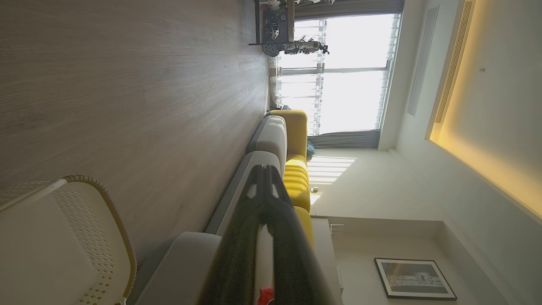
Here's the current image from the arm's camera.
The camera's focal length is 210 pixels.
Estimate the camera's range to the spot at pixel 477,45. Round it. Around 231 cm
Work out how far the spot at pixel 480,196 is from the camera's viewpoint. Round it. Around 212 cm
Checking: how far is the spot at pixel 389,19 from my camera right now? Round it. Around 323 cm
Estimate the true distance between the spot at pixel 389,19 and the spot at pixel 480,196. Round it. Around 285 cm
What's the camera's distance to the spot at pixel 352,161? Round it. Around 351 cm
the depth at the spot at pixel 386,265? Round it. Around 205 cm
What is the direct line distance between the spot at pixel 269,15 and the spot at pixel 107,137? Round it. Around 297 cm
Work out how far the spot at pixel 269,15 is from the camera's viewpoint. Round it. Around 285 cm
